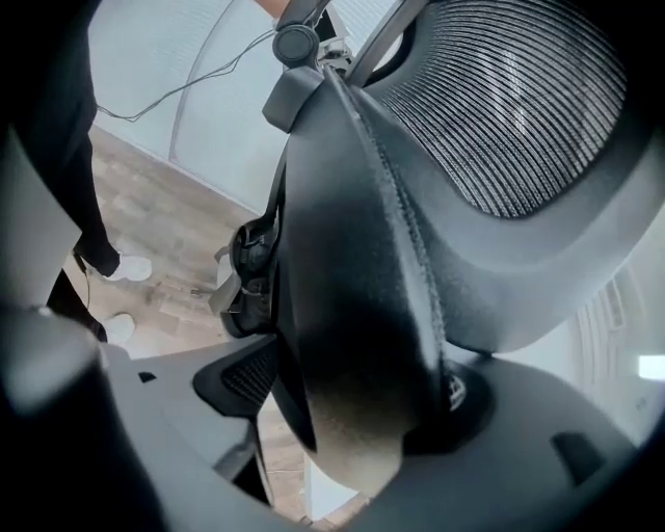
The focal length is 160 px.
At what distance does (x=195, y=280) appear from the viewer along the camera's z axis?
690 millimetres
